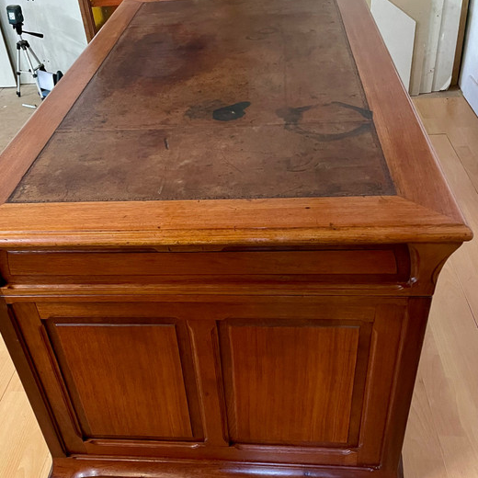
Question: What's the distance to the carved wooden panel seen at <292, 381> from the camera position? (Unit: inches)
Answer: 79.0 in

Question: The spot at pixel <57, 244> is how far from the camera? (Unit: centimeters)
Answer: 175.2 cm

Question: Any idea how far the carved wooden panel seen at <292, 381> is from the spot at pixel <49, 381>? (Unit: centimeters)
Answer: 56.5 cm

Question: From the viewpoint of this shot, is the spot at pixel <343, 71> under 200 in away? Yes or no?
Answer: yes

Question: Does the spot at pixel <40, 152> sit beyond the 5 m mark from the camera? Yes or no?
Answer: no

